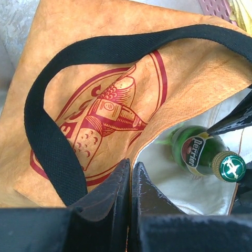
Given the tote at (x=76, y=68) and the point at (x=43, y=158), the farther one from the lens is the tote at (x=76, y=68).
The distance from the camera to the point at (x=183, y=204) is 33.8 centimeters.
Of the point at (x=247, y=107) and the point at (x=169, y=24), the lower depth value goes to the point at (x=247, y=107).
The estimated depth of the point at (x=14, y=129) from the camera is 28.1 centimeters.
